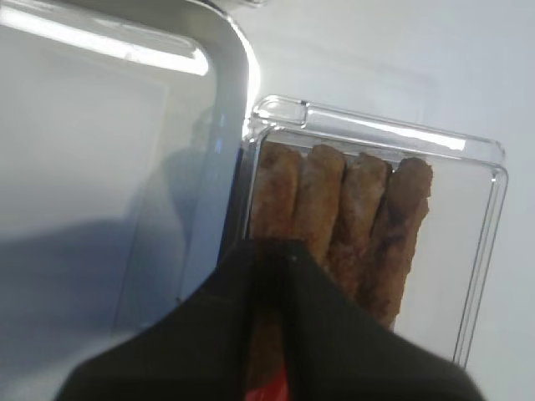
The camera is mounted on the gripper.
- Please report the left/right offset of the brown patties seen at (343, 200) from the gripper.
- right: 3.0 cm
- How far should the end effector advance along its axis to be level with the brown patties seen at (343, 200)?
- ~4.5 cm
